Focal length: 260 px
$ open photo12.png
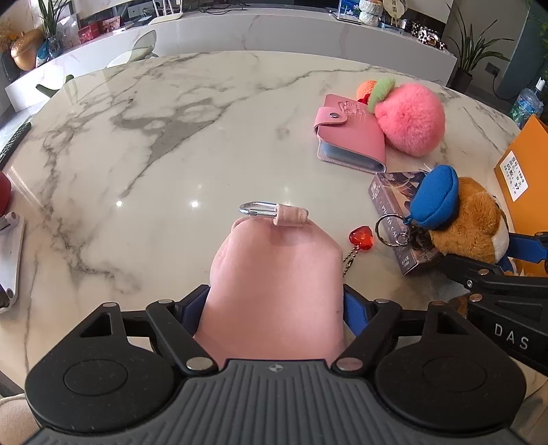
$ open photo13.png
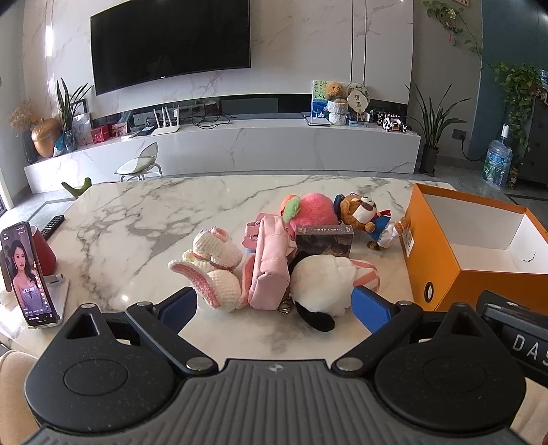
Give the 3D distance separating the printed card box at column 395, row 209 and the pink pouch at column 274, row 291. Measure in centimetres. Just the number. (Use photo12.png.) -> 12.0
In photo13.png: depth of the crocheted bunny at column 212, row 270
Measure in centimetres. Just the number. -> 31.5
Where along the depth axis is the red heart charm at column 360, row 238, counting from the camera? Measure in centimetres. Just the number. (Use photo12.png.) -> 18.6
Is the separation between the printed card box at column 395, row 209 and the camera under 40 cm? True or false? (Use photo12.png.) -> True.
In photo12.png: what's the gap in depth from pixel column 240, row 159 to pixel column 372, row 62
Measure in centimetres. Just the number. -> 93.7
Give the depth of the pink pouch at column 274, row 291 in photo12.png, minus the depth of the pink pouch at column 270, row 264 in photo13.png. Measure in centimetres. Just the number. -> -15.5
